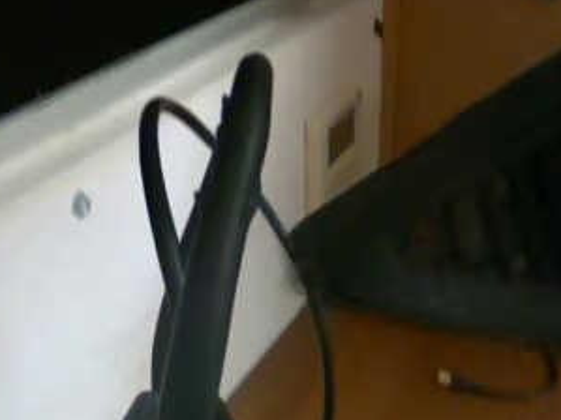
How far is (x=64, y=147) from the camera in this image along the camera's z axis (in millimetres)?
410

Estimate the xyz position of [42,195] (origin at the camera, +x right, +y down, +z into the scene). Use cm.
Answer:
(-15.5, -0.9, 37.9)

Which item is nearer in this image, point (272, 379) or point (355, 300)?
point (355, 300)

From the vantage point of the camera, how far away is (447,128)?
0.11 m

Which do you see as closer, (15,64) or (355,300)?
(355,300)

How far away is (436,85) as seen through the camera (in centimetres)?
87.2

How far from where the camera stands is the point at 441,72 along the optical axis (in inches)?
33.88

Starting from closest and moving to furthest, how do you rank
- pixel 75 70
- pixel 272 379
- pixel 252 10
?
pixel 252 10 → pixel 272 379 → pixel 75 70

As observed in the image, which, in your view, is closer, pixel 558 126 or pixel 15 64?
pixel 558 126

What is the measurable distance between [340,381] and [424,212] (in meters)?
0.64

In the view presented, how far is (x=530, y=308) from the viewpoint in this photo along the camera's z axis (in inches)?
4.00

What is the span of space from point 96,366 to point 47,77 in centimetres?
90.4

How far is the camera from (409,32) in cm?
85.2

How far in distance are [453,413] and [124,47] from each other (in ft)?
2.65

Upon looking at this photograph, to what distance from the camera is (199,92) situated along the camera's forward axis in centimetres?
51.4

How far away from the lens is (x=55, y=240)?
0.40 m

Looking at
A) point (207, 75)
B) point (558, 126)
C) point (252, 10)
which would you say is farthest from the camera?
point (252, 10)

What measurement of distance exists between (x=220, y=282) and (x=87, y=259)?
0.38 meters

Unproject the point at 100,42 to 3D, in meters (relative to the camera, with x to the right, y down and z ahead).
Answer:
(-0.337, -0.315, 1.106)

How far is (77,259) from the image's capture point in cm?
42.2

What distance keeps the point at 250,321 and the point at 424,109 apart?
41.0cm

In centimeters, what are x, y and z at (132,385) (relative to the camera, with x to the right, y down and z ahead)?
(-13.0, 15.4, 52.0)

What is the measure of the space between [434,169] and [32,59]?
1255 millimetres
